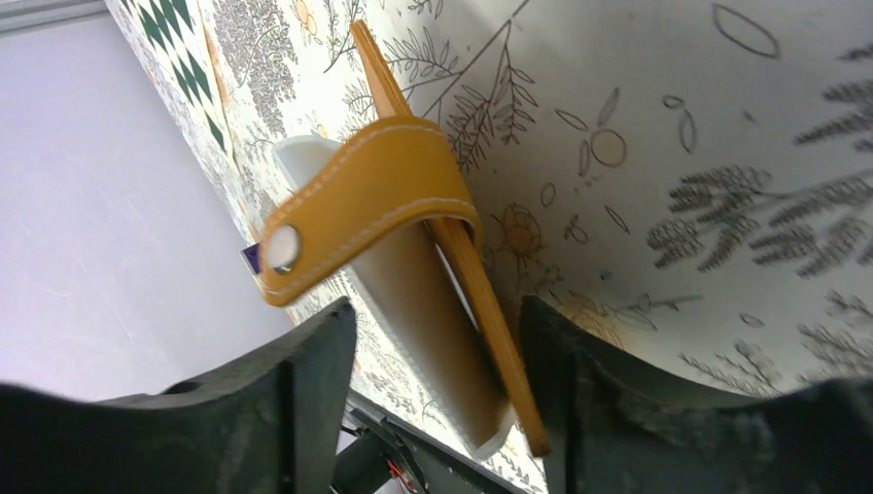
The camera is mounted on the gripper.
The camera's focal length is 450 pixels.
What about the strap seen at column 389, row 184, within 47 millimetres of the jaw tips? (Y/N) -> N
